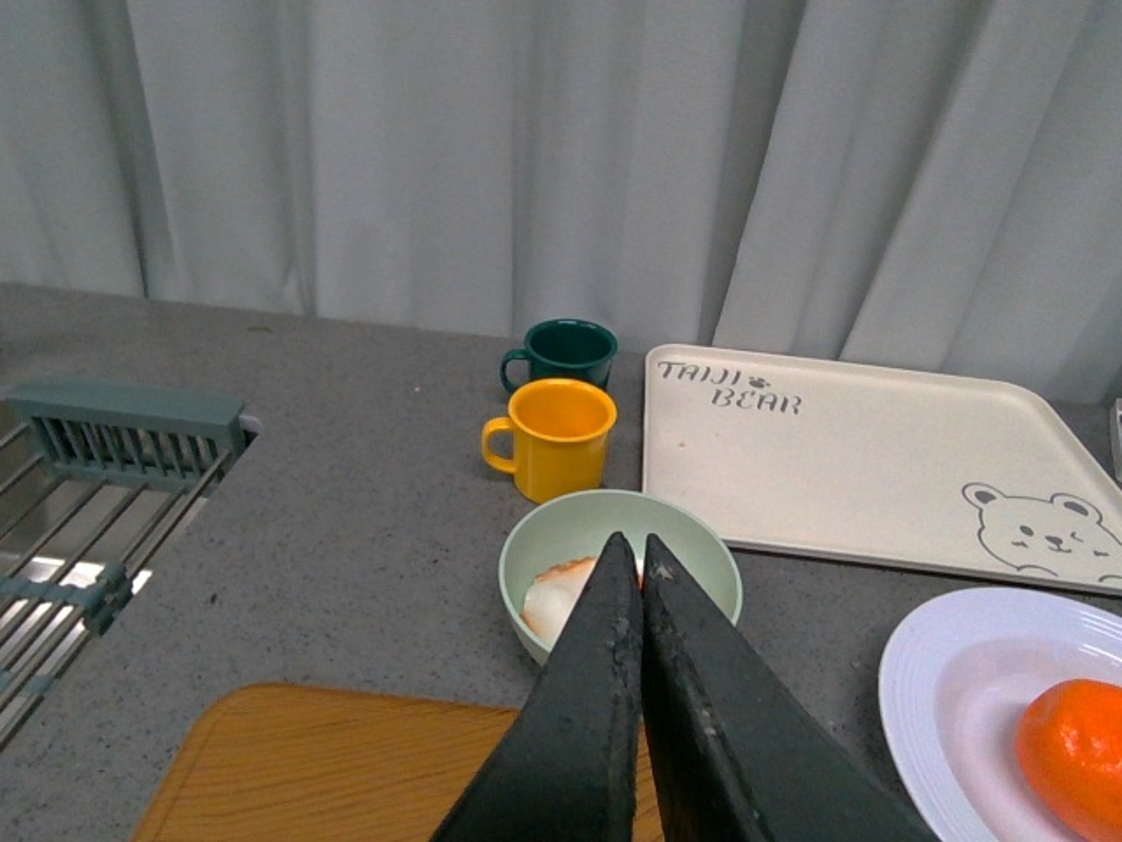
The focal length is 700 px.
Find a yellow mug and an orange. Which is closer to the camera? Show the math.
Yellow mug: at (558, 421), depth ≈ 53.2 cm
Orange: at (1070, 732), depth ≈ 33.2 cm
Depths: 33.2 < 53.2
Closer to the camera: orange
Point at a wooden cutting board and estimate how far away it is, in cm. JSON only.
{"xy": [286, 762], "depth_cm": 33.7}
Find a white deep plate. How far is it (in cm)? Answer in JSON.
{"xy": [975, 653], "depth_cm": 40.3}
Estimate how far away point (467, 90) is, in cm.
59.0
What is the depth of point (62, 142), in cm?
65.9
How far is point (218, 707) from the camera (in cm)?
35.9
